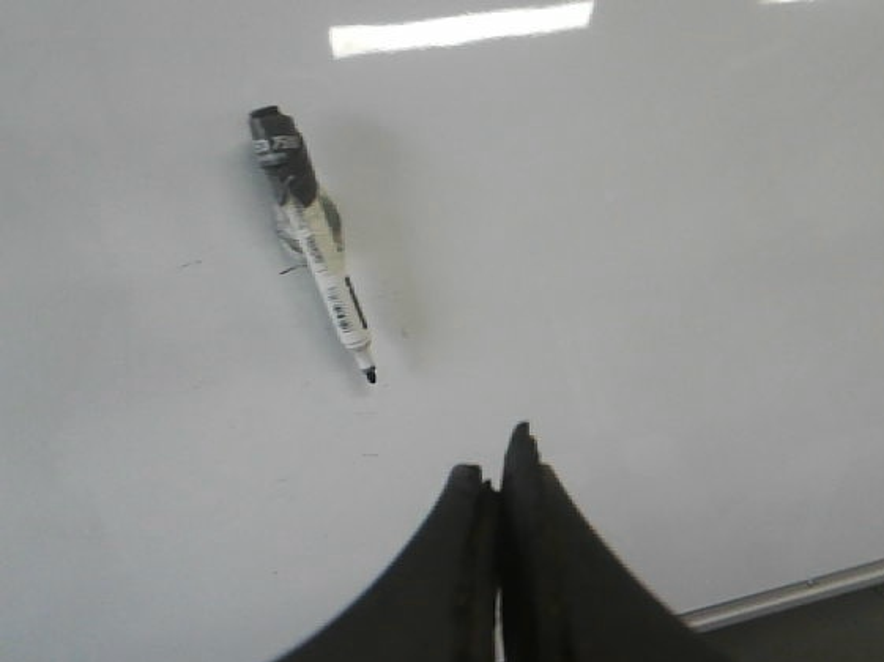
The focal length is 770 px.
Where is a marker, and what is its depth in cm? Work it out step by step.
Location: (309, 221)
Endpoints: (262, 107), (372, 384)
Span in the image = sqrt((372 - 262)^2 + (384 - 107)^2) = 298 px
Actual span: about 13.8 cm
Depth = focal length * actual span / span in the image = 770 * 13.8 / 298 = 35.7 cm
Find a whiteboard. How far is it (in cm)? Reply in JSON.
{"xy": [690, 237], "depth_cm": 41.9}
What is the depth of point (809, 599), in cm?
51.0
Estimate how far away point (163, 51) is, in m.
0.330
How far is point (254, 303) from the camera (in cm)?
37.5
